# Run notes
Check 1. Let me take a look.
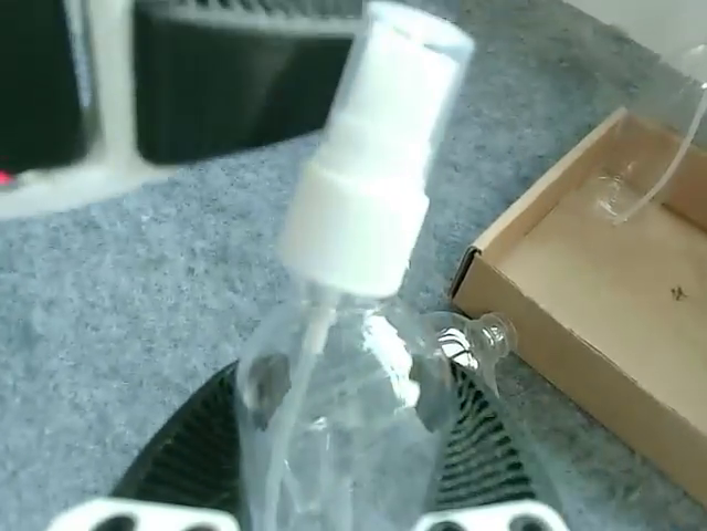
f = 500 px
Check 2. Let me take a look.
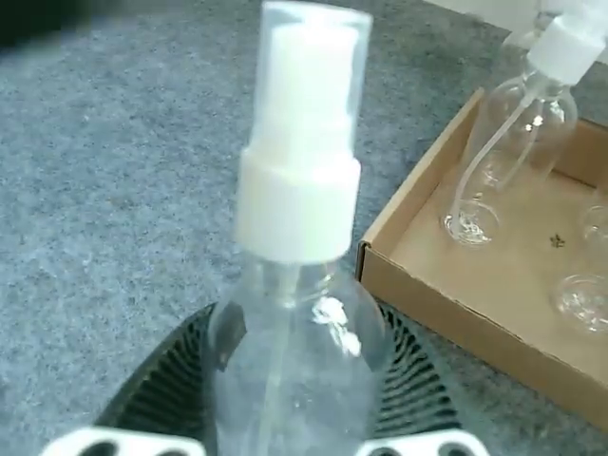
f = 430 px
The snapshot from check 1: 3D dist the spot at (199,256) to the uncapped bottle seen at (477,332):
136 millimetres
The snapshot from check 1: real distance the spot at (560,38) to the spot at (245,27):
391 millimetres
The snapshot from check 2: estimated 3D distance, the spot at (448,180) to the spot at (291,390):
220 millimetres
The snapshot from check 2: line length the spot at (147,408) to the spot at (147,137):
269 millimetres
